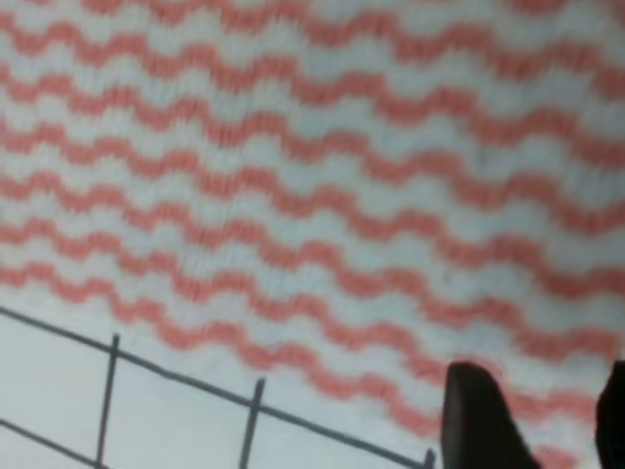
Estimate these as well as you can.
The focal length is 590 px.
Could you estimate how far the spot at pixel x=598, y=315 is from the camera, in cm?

13.3 cm

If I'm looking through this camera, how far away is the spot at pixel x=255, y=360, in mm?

161 mm

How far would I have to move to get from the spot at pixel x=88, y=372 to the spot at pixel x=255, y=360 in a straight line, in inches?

2.2 in

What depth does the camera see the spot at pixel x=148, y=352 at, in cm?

17.3 cm

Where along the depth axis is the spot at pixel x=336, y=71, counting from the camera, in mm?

143 mm

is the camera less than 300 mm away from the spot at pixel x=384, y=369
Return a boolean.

True

